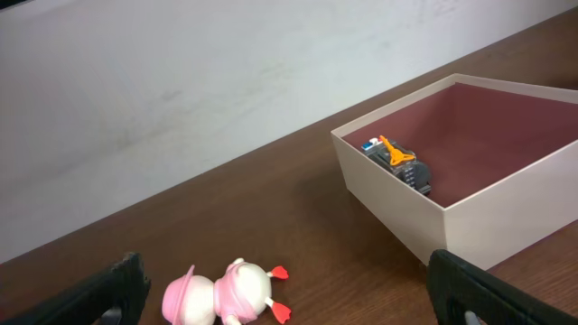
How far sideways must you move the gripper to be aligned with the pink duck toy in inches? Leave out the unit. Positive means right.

-2.0

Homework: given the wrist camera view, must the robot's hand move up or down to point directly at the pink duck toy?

down

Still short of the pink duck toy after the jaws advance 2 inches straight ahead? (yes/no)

Yes.

